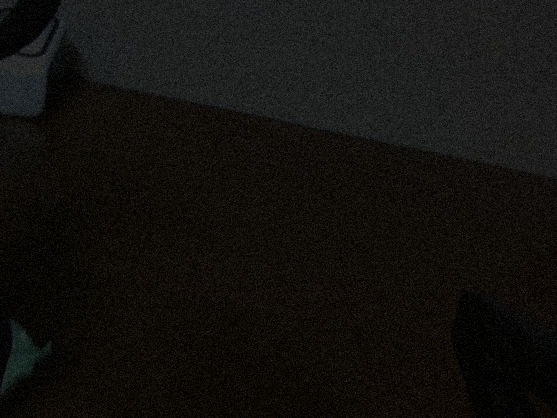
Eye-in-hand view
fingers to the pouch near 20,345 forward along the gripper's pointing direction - 11.1 cm
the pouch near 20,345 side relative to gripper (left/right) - left
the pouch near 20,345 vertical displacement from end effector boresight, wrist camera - down 12.0 cm
